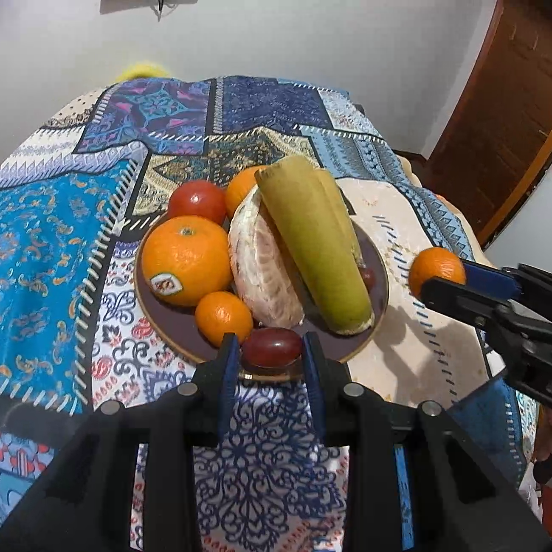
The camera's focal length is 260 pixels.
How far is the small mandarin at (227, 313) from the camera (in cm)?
14.0
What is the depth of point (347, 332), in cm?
15.3
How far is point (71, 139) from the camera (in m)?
0.247
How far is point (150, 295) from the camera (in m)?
0.155
